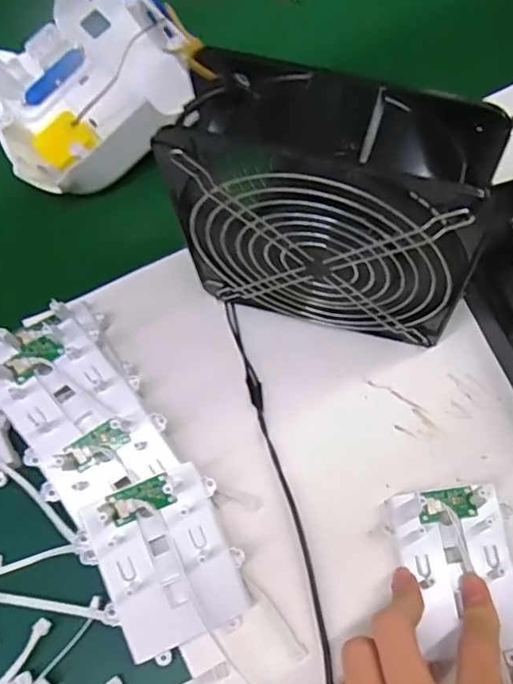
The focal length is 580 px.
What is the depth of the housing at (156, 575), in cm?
29.2
